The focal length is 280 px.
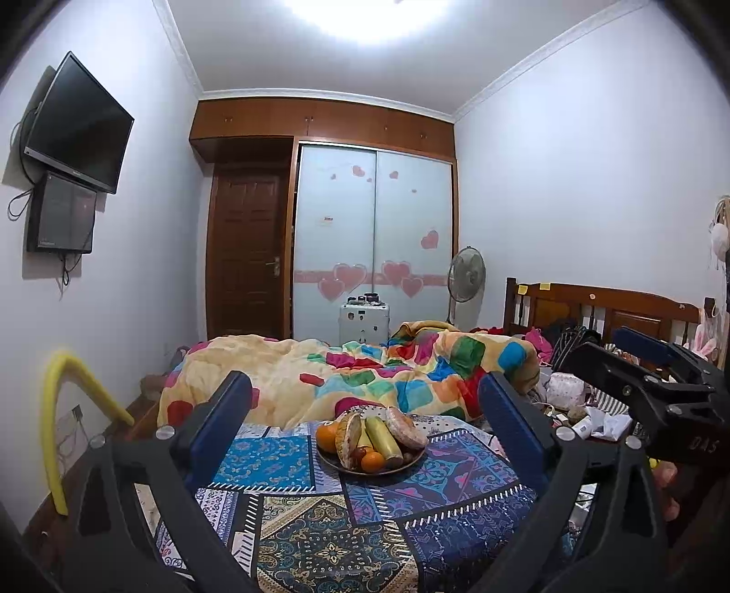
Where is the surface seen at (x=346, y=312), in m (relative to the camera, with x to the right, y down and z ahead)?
(-0.138, 0.114, 2.042)

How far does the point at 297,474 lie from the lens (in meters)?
0.38

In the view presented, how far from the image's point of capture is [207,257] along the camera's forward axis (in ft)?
8.54

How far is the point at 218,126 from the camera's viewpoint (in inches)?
75.67

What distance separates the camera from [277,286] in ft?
9.15

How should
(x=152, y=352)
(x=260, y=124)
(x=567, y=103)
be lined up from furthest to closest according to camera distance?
(x=260, y=124)
(x=152, y=352)
(x=567, y=103)

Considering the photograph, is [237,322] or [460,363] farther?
[237,322]

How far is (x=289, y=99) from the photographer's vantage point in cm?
203.8

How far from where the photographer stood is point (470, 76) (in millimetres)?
1666

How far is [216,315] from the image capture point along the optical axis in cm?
267.4

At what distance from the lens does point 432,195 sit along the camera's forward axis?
2459mm

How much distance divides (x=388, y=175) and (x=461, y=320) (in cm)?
145.8

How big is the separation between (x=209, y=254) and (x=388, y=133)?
2.17 metres

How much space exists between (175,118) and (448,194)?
8.382ft

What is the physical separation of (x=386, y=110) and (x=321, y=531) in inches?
113.75

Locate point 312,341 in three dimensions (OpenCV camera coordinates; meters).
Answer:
(-0.251, 0.212, 1.308)

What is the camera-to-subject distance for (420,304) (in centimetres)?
250.1

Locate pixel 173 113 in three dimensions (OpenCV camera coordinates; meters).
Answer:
(-1.488, -1.409, 1.439)

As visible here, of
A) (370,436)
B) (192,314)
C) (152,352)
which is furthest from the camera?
(192,314)

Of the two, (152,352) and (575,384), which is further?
(152,352)

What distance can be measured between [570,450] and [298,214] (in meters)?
2.38

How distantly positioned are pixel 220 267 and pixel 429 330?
7.625 feet

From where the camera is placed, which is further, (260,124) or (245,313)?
(245,313)
